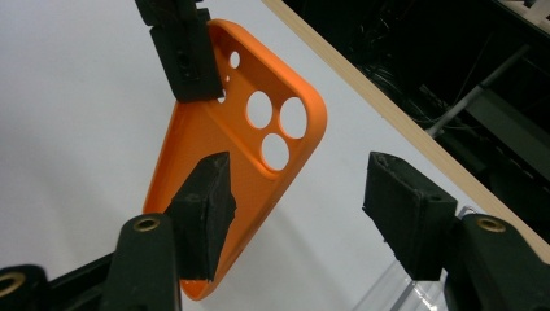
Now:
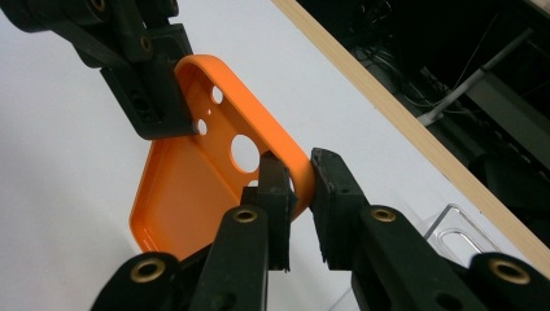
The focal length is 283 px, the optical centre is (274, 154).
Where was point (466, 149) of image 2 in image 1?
[468, 165]
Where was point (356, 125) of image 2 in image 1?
[365, 133]
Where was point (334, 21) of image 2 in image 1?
[334, 40]
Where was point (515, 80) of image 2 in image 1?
[513, 97]
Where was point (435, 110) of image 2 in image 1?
[435, 126]
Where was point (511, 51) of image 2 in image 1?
[508, 68]
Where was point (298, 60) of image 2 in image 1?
[307, 71]
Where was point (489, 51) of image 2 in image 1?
[486, 68]
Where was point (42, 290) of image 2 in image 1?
hidden
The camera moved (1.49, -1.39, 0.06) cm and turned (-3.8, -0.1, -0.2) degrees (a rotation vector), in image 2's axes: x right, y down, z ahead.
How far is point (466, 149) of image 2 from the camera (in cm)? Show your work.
Same point in image 1: (468, 165)
Lens distortion: small
Corrected for the turn = (468, 165) rotated by (3.8, 0.1, 0.2) degrees = (469, 147)
Shift in x = 469 - 466 = 3 px, too small to triangulate
Depth ≈ 161.2 cm
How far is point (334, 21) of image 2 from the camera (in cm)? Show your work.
Same point in image 1: (334, 40)
Lens distortion: small
Corrected for the turn = (334, 40) rotated by (3.8, 0.1, 0.2) degrees = (337, 18)
Shift in x = 337 - 334 = 3 px, too small to triangulate
Depth ≈ 154.6 cm
